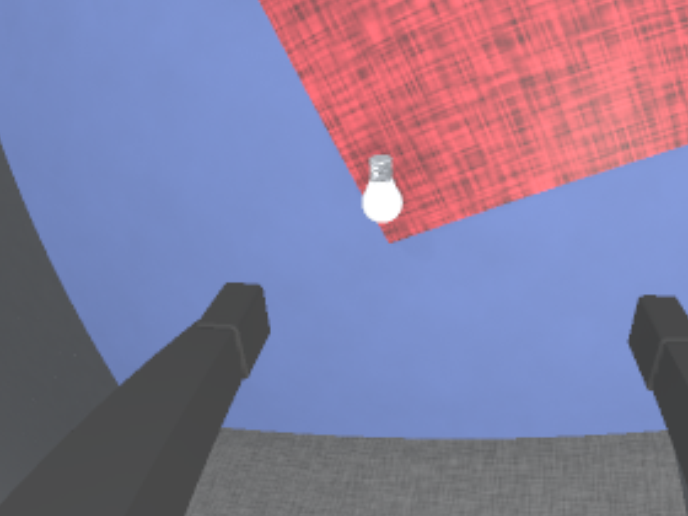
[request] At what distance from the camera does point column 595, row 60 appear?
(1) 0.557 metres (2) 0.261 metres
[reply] 2
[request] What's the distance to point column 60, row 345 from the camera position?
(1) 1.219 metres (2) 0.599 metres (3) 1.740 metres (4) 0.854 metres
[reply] 3
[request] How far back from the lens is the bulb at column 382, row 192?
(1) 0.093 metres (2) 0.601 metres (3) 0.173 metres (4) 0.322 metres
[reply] 4
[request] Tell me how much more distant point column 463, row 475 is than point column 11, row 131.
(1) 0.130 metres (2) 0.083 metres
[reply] 2
